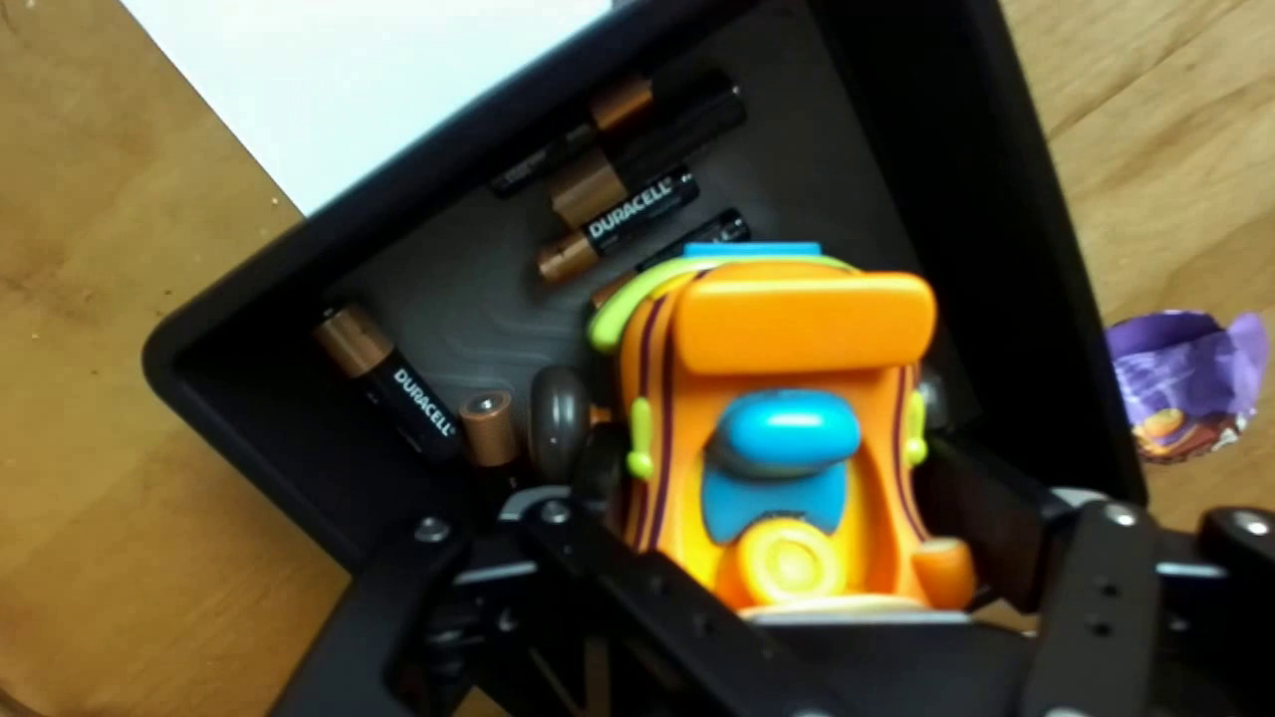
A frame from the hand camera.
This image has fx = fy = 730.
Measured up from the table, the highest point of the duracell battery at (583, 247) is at 0.017 meters.
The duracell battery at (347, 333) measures 0.013 meters across.
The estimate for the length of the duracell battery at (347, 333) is 0.049 meters.
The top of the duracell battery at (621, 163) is 0.020 meters above the table.
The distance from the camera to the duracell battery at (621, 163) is 0.164 meters.
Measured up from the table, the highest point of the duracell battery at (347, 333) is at 0.020 meters.
